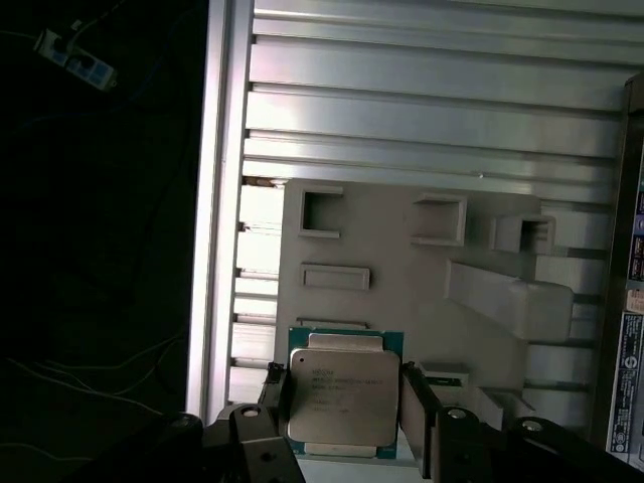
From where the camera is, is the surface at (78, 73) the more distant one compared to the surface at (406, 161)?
yes

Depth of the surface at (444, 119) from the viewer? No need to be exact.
336 mm

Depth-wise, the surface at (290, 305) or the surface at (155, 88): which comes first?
the surface at (290, 305)

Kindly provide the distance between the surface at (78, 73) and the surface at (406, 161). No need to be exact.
1206 mm

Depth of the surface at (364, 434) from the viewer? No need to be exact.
153 mm

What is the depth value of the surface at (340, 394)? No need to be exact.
152 mm

